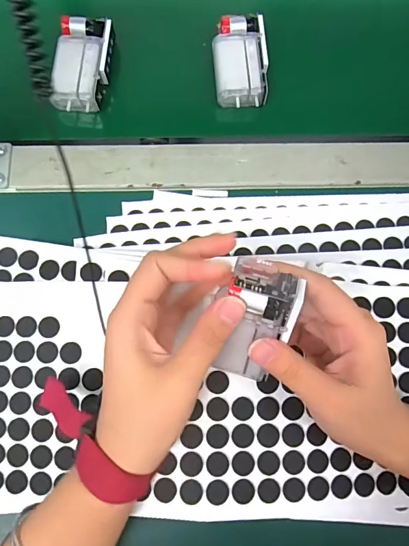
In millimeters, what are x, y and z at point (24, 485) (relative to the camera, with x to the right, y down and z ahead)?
(-120, 142, 256)

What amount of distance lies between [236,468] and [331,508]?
69mm

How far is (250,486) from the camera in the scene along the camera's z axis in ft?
0.810

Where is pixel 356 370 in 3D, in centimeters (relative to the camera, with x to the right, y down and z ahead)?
(7.8, 5.0, 19.7)

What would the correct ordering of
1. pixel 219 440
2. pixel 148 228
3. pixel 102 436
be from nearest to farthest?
pixel 102 436
pixel 219 440
pixel 148 228

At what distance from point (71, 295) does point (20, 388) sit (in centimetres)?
7.2

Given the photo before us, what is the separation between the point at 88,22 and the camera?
316mm

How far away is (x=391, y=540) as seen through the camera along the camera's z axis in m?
0.277

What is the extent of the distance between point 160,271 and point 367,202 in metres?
0.199

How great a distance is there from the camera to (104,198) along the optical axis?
30.6 cm

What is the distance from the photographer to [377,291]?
0.272 m

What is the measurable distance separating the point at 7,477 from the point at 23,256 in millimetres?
152

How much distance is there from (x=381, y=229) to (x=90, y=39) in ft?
0.929

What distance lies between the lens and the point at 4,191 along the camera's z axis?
30.4 cm

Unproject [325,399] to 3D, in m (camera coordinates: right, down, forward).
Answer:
(0.063, 0.066, 0.199)

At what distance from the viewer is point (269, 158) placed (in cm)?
32.1

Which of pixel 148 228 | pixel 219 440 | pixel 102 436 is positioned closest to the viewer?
pixel 102 436

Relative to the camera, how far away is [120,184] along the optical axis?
0.310 m

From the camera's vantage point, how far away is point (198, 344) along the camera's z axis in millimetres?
185

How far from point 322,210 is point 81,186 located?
0.634ft

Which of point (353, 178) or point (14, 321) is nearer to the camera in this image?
point (14, 321)

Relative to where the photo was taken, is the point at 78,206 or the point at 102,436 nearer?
the point at 102,436

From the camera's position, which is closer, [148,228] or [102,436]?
[102,436]
